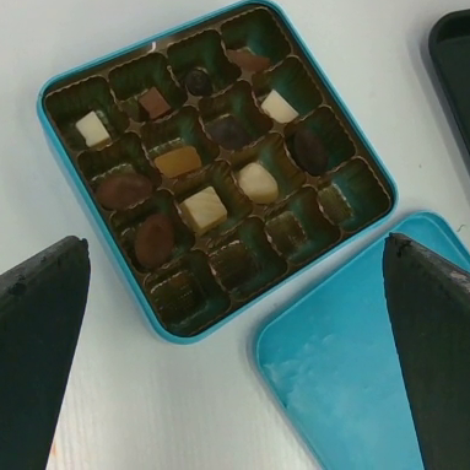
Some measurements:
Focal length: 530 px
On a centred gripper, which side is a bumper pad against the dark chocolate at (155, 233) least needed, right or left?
right
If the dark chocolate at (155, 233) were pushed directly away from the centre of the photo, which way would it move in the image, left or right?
left
